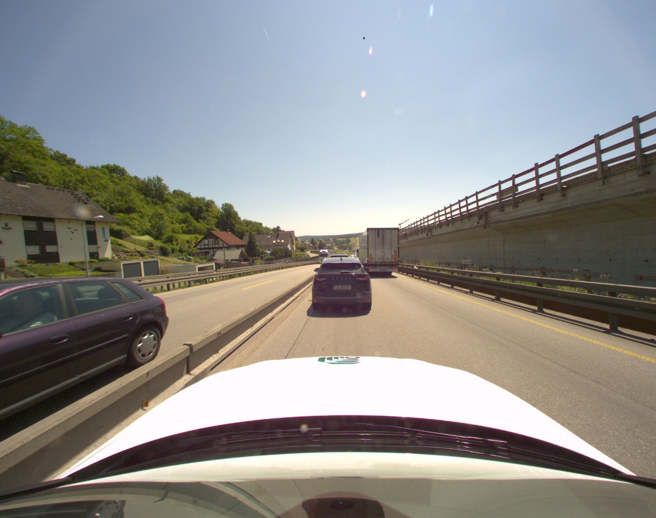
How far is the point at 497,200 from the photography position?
14.2m

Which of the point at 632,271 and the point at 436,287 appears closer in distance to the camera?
the point at 632,271

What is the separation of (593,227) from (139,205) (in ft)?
294

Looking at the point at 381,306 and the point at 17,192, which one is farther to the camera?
the point at 17,192

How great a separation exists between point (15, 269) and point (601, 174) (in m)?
45.7

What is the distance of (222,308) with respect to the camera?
28.5 ft

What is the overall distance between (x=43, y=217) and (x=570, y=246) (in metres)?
47.9

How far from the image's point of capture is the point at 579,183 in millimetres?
9410

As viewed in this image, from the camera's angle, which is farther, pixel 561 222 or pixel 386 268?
pixel 386 268

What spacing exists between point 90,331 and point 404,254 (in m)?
42.8

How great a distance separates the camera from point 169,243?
2628 inches

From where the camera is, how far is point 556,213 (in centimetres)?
1059

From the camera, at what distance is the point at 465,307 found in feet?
25.3

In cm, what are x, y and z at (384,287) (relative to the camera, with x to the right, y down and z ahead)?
(307, 149, 1378)

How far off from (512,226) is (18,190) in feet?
168

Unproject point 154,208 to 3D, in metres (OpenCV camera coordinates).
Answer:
(-48.80, -13.89, 73.99)

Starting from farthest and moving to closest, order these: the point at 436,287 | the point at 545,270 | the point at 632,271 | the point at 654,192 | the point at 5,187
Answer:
the point at 5,187
the point at 436,287
the point at 545,270
the point at 632,271
the point at 654,192

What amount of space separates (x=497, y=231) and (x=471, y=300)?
8.98 m

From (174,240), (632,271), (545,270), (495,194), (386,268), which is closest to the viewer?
(632,271)

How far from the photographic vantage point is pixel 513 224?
1361 cm

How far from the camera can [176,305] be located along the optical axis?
472 centimetres

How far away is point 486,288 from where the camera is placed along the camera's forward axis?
455 inches

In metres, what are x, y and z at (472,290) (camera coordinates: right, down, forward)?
(6.45, 1.39, 11.30)
